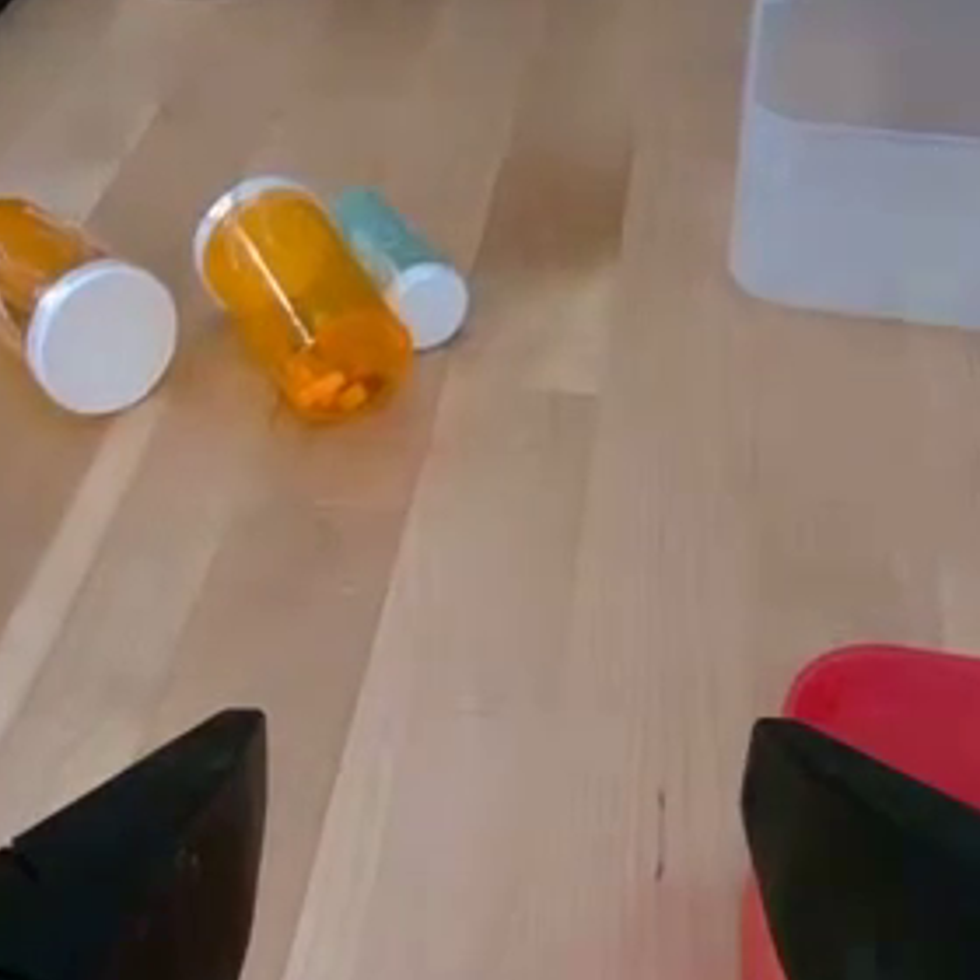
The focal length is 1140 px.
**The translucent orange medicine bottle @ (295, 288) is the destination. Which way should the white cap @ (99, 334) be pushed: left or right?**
Right.

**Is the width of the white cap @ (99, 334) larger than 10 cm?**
No.

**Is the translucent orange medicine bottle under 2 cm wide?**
No.

